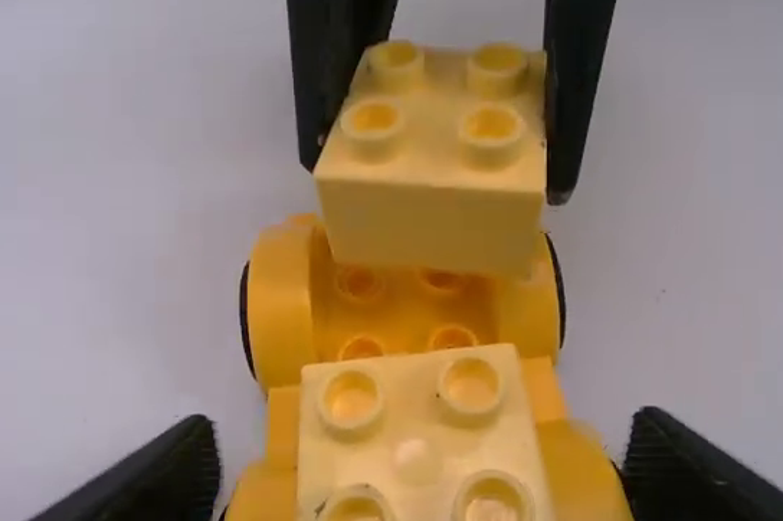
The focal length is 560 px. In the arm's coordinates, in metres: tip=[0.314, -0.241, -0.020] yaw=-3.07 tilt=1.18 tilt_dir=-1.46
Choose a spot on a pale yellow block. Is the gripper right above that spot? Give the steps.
Pale yellow block: pixel (421, 459)
Where the gripper would land: (423, 442)
Error right in the picture: about 0.001 m
Error up in the picture: about -0.011 m
Picture right, in the arm's axes = (cos(yaw), sin(yaw)) = (cos(-3.07), sin(-3.07)) = (-0.997, -0.072)
Picture up, in the arm's axes = (-sin(yaw), cos(yaw)) = (0.072, -0.997)
Move = error right * picture right + error up * picture up = 0.001 * (-0.997, -0.072) + (-0.011) * (0.072, -0.997) = (-0.002, 0.011) m
New position = tip + move = (0.314, -0.241) + (-0.002, 0.011) = (0.312, -0.230) m
Length of the move = sqrt((-0.002)^2 + 0.011^2) = 0.011 m
Lined up (within 0.02 m)? 0.011 < 0.02, so yes
